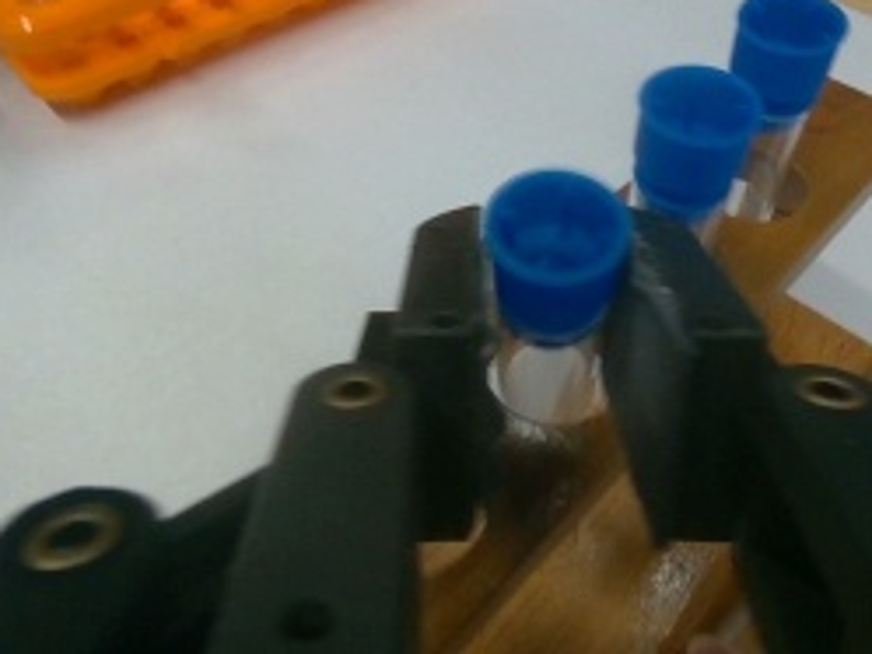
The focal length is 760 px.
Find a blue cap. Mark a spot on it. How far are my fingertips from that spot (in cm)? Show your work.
Where the fingertips would meet: at (531, 277), depth ≈ 11.2 cm
Blue cap: at (558, 225), depth ≈ 8.6 cm
Ahead = object depth - fingertip depth = 8.6 - 11.2 = -2.6 cm
Right of the fingertips ≈ 0.1 cm
Down from the fingertips ≈ -0.7 cm
Straight-line distance = √(ahead² + right² + down²) = √((-2.6)² + 0.1² + (-0.7)²) = 2.7 cm
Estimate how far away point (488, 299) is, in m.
0.083
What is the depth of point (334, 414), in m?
0.067
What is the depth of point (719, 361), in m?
0.072
